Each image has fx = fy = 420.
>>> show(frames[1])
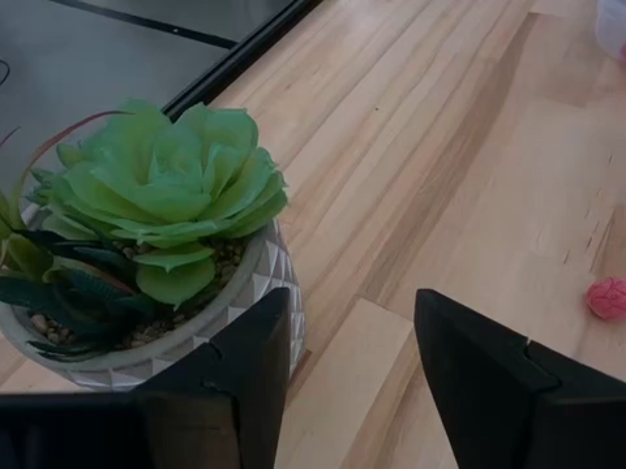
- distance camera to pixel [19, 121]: 81.7 in
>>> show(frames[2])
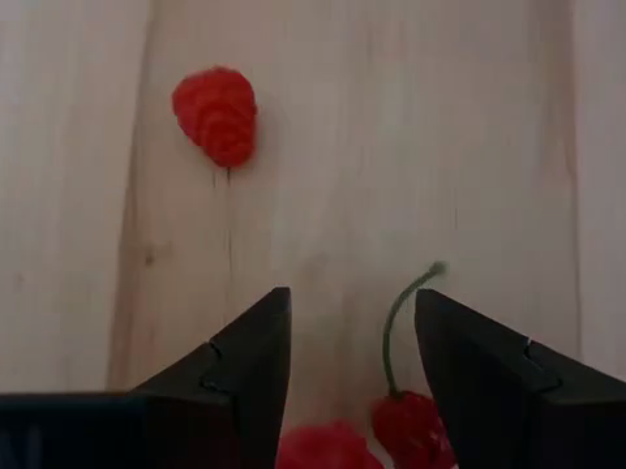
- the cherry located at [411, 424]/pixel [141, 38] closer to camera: the cherry located at [411, 424]
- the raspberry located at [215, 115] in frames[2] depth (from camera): 4.7 in
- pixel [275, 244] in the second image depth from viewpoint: 5.1 in
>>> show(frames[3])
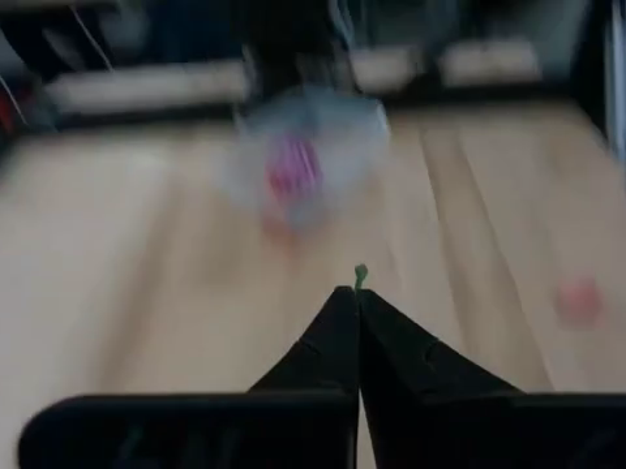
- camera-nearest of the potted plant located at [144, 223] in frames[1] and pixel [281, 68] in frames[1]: the potted plant located at [144, 223] in frames[1]
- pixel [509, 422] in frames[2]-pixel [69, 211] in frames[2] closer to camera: pixel [509, 422] in frames[2]
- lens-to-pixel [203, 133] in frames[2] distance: 4.7 in
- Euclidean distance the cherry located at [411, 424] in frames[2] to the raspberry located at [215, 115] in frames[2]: 4.0 in
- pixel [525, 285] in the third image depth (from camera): 13.3 in
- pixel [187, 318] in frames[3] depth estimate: 13.8 in
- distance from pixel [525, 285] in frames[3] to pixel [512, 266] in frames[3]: 0.9 in
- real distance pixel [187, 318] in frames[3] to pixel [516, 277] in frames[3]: 10.8 in
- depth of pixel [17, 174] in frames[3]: 21.7 in
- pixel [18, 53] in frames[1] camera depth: 97.7 in
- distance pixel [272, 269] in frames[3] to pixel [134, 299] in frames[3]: 4.9 in
